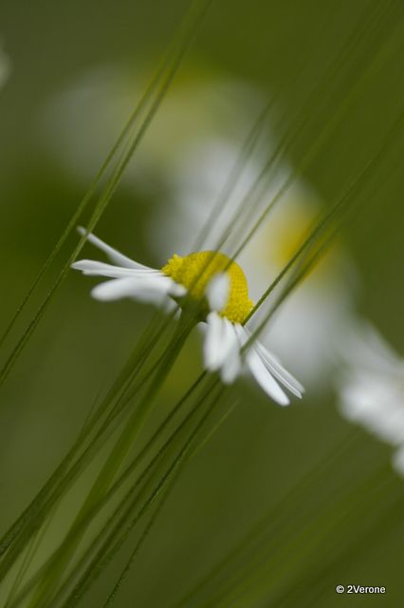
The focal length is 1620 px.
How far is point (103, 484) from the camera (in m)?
0.112
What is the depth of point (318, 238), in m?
0.118
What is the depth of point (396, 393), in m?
0.191
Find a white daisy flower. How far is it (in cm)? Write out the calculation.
Pixel: (211, 302)
Edge pixels: (82, 228), (302, 386)
Size in pixels = √((302 − 82)² + (386 − 228)²) = 271 px
Actual size ≈ 2.2 cm
Depth = focal length × actual size / size in pixels = 1620 × 2.2 / 271 = 13.2 cm
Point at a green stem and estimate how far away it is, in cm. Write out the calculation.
Pixel: (106, 473)
Edge pixels: (35, 607), (192, 319)
Size in pixels = √((192 − 35)² + (607 − 319)²) = 328 px
Actual size ≈ 2.3 cm
Depth = focal length × actual size / size in pixels = 1620 × 2.3 / 328 = 11.4 cm
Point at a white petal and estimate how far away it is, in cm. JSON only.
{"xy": [111, 270], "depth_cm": 13.4}
